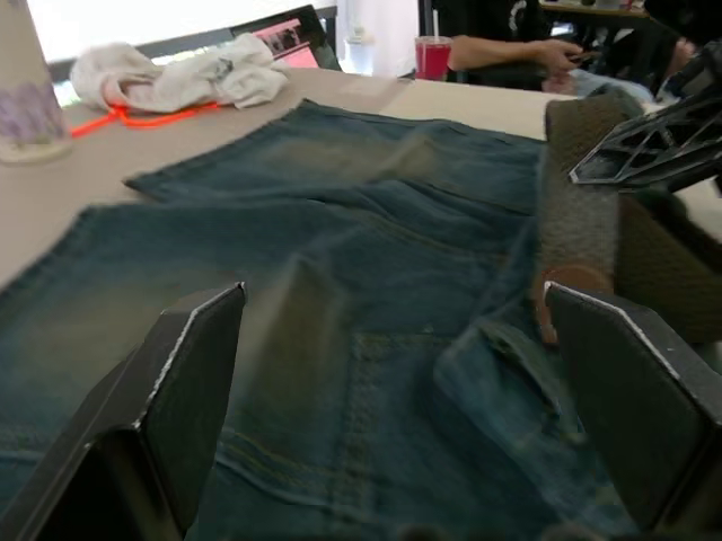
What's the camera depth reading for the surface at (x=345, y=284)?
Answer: 251 mm
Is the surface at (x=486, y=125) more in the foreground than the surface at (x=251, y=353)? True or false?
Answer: False
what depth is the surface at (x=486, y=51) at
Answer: 1127 mm
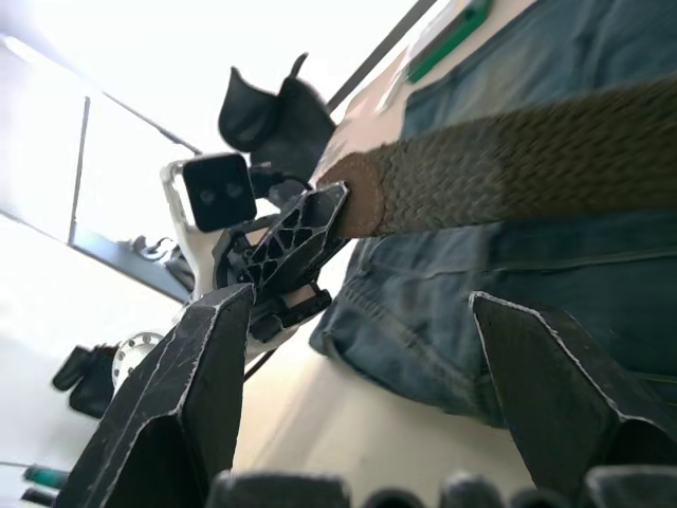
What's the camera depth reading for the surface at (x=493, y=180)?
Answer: 118 mm
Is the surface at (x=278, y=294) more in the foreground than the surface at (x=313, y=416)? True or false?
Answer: True
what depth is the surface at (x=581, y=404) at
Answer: 64 mm
